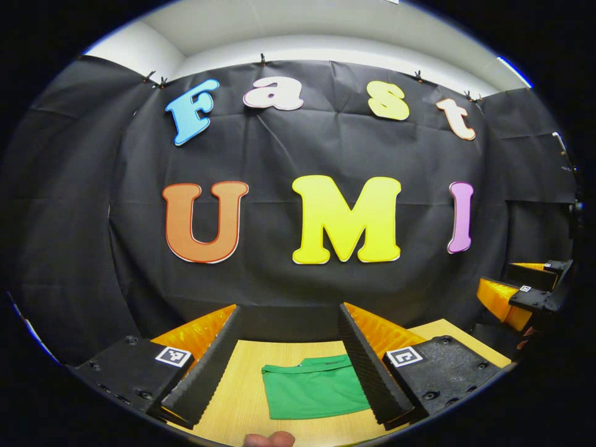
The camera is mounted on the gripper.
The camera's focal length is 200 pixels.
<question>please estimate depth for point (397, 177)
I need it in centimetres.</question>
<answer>Point (397, 177) sits about 56.9cm away.</answer>
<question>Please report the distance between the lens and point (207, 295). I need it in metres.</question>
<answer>It's about 0.578m away.</answer>
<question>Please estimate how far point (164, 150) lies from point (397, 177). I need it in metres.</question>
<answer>Straight line: 0.859m.</answer>
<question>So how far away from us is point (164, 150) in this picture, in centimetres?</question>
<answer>I'd estimate 60.2cm.</answer>
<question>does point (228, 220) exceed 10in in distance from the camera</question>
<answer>yep</answer>
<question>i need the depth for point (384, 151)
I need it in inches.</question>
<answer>Roughly 22.9in from the viewpoint.</answer>
